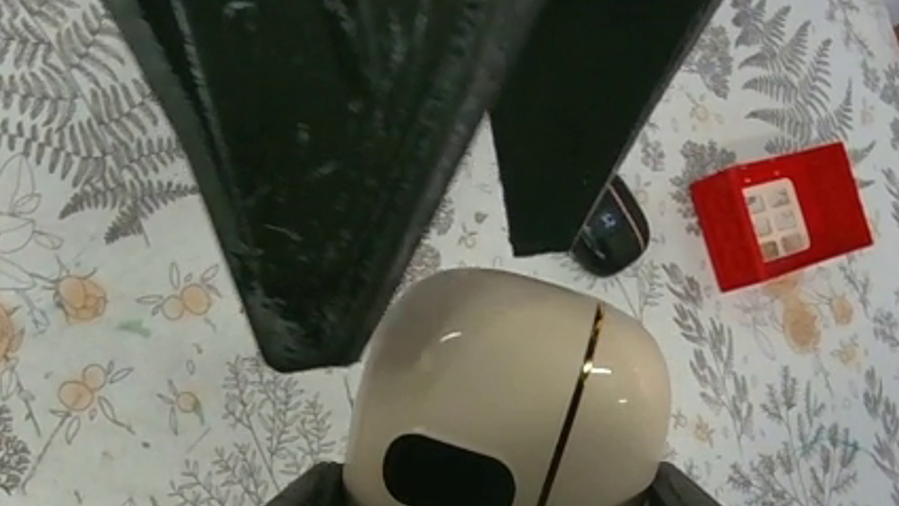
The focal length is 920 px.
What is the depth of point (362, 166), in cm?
9.8
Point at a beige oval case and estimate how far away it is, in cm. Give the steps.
Position in the image: (510, 413)
Endpoints: (356, 403), (650, 482)
Apparent span = √((650 − 356)² + (482 − 403)²) = 304 px
True span ≈ 4.2 cm
Depth = focal length × true span ÷ apparent span = 920 × 4.2 ÷ 304 = 12.7 cm
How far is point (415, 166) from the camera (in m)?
0.096
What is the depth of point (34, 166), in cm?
35.8
